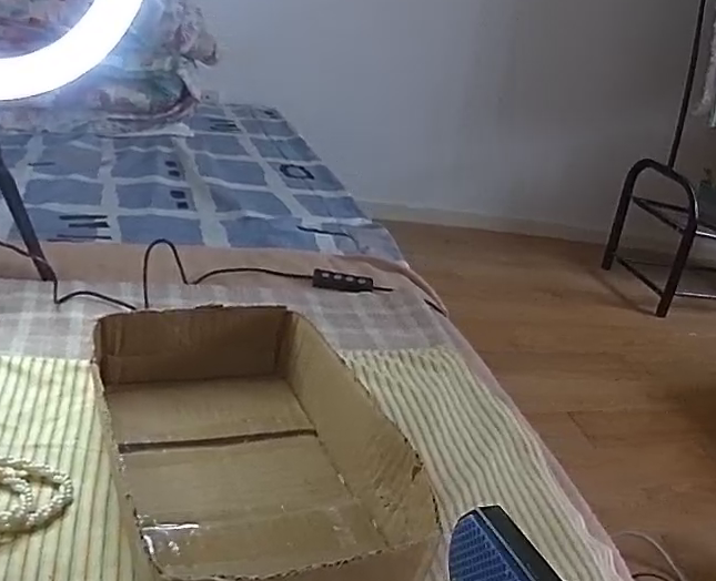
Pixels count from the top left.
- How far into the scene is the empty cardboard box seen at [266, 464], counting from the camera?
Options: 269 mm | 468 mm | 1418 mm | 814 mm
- 468 mm
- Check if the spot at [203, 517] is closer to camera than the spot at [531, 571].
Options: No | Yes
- No
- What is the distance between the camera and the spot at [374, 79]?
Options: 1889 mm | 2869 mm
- 1889 mm
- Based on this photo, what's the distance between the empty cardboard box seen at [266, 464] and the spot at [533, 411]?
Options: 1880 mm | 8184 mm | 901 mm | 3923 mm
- 901 mm
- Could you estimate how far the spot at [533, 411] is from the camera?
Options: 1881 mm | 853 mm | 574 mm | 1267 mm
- 1267 mm
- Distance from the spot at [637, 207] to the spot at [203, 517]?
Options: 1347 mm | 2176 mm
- 2176 mm
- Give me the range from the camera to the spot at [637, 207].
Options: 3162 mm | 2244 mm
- 2244 mm
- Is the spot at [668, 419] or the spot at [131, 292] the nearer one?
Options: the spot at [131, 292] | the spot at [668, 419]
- the spot at [131, 292]
